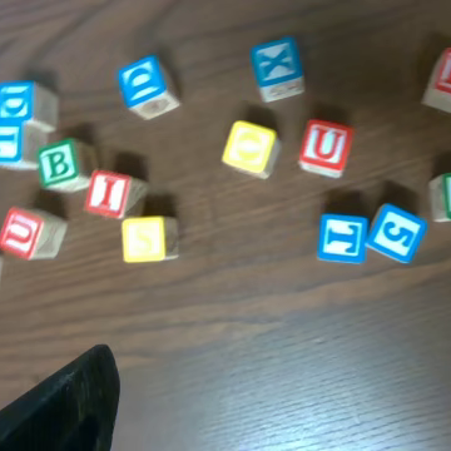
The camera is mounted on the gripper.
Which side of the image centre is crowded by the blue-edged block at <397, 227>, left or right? Right
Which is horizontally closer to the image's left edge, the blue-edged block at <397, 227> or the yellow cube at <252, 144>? The yellow cube
